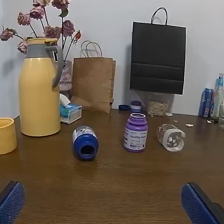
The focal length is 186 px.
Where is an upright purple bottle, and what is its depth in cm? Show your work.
Location: (135, 133)
Edges: (132, 151), (138, 113)
Apparent size = sqrt((138 - 132)**2 + (151 - 113)**2) = 38 px
Physical size ~ 10.8 cm
Depth = focal length * physical size / apparent size = 186 * 10.8 / 38 = 52.9 cm
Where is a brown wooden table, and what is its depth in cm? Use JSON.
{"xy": [119, 193], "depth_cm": 34.0}
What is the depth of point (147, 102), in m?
0.873
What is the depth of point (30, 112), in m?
0.534
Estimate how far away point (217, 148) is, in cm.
54.1
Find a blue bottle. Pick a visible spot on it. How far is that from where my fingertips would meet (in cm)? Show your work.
Where the fingertips would meet: pixel (102, 179), depth ~ 13.1 cm
Blue bottle: pixel (86, 143), depth ~ 43.8 cm
Ahead = object depth - fingertip depth = 43.8 - 13.1 = 30.7 cm
Right of the fingertips ~ -3.9 cm
Down from the fingertips ~ -0.6 cm
Total distance = sqrt(ahead**2 + right**2 + down**2) = sqrt(30.7**2 + (-3.9)**2 + (-0.6)**2) = 31.0 cm
